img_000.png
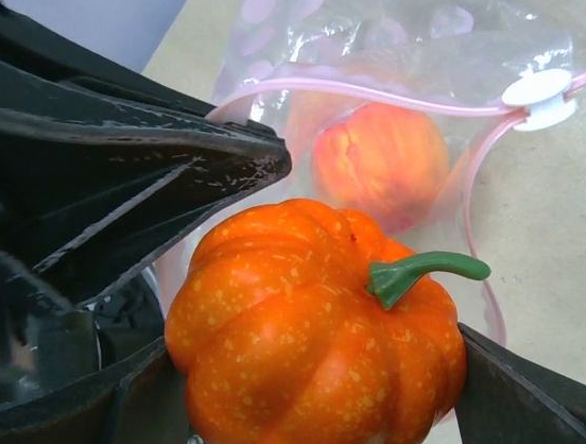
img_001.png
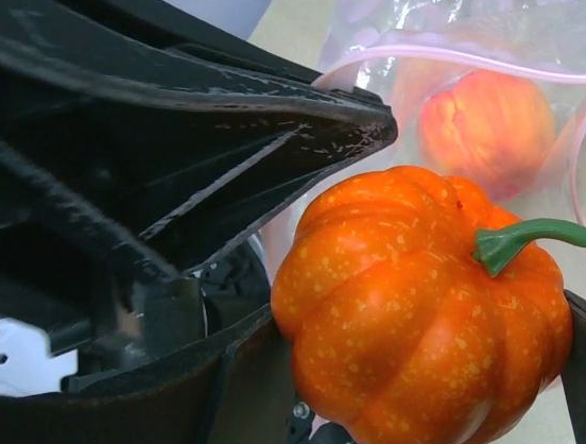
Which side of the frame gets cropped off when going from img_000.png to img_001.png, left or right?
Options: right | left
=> right
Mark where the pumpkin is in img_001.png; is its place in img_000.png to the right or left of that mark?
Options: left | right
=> left
